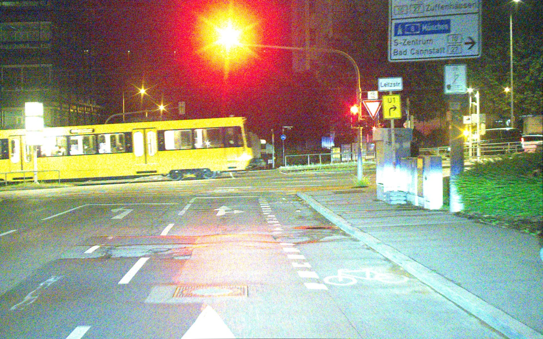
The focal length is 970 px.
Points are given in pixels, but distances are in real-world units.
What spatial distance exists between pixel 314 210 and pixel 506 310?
53.1 feet

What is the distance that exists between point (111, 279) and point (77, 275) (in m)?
0.73

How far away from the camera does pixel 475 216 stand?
18760 millimetres

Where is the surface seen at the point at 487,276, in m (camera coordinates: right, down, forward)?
(2.44, 1.23, 10.83)

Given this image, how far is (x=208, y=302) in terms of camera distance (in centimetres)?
997

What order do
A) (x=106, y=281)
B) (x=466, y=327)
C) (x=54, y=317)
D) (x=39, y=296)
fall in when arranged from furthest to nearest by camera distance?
(x=106, y=281) → (x=39, y=296) → (x=54, y=317) → (x=466, y=327)

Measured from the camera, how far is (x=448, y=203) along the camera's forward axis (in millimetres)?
21196

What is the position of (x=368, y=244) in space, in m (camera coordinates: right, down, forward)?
(1.59, 1.26, 15.64)

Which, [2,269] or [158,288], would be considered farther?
[2,269]

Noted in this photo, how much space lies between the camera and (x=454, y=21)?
19704mm

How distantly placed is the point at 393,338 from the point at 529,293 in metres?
2.16

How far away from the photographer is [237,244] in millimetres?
16044

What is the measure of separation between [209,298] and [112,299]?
102 cm

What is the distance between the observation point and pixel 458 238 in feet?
48.9

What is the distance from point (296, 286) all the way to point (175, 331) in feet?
9.74

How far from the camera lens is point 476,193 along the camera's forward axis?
18331 millimetres

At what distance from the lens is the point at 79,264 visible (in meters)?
13.3

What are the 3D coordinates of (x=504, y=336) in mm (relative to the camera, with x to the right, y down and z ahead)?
(1938, 1395, 7986)

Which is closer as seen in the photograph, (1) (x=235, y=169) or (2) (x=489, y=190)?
(2) (x=489, y=190)

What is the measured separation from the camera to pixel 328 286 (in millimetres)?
11211

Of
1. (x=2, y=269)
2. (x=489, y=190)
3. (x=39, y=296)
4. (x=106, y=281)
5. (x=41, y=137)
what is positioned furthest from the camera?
(x=41, y=137)

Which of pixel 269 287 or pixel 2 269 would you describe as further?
pixel 2 269

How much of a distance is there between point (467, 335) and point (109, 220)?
1508 centimetres
